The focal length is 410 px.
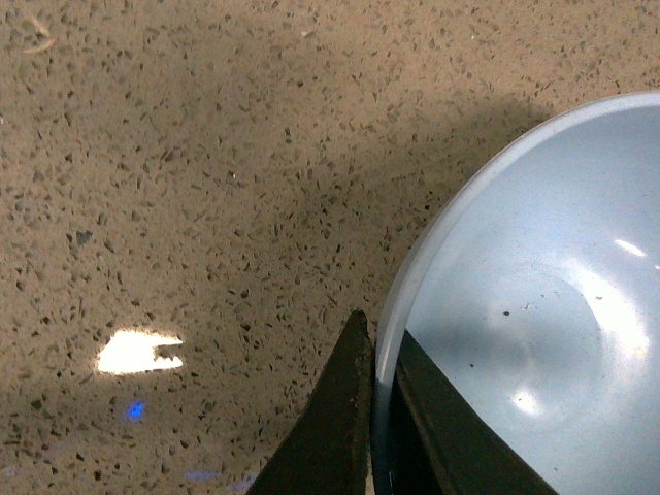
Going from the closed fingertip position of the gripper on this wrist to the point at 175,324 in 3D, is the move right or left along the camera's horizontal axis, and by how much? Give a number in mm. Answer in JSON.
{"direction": "left", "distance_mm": 53}

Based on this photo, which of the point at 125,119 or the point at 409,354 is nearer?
the point at 409,354

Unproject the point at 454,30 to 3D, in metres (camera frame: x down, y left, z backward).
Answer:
(-0.081, -0.045, -0.149)

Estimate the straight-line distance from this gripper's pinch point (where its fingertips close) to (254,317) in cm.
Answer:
3.9

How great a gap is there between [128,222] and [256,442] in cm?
7.5

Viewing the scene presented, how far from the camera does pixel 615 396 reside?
5.22 inches

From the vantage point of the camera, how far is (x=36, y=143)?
110mm

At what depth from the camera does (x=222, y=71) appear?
125 millimetres

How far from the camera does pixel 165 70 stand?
0.394 ft

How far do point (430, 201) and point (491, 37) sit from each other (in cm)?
6.9

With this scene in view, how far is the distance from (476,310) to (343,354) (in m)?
0.06

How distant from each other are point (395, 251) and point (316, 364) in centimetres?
4.5

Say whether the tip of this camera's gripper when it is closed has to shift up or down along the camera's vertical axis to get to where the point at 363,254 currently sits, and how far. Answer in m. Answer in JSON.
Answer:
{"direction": "up", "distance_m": 0.021}

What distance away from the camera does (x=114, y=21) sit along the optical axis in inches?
4.60

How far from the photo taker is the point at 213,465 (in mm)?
120

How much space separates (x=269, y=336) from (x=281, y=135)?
63 mm

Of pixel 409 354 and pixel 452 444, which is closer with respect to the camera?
pixel 452 444

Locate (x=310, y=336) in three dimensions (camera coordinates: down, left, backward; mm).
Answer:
(26, 6, -130)

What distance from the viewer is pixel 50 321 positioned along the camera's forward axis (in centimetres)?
10.9

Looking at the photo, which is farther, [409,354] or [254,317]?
[254,317]

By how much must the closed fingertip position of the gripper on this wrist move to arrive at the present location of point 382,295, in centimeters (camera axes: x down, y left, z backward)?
(-0.8, -0.8, -3.3)

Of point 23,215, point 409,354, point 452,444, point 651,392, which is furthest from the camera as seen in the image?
point 651,392

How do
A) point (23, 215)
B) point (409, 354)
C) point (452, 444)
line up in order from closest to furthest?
point (452, 444) → point (409, 354) → point (23, 215)

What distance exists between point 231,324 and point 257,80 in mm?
75

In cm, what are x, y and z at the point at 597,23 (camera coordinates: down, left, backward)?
(-9.5, -11.0, -16.8)

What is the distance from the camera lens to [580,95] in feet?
0.53

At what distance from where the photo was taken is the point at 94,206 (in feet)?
0.37
